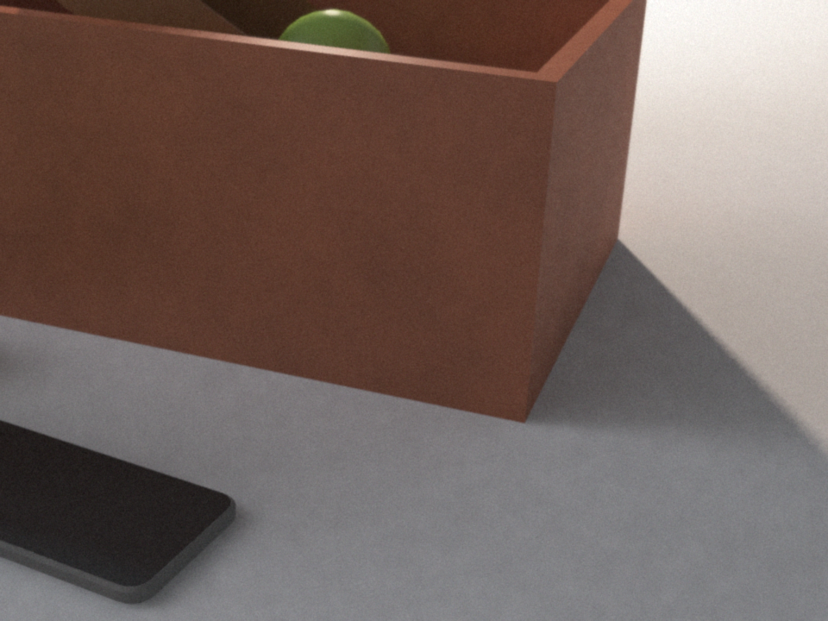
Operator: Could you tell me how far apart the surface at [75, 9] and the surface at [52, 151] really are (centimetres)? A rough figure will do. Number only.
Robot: 7
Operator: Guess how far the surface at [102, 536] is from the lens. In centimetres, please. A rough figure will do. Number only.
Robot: 48
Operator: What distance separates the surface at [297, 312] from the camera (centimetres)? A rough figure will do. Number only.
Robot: 61
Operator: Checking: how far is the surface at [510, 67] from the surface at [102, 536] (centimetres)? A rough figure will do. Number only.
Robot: 43
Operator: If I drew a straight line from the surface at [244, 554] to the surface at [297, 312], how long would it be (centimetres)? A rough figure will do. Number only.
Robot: 15
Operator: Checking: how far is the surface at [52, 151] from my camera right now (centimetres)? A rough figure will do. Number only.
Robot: 62
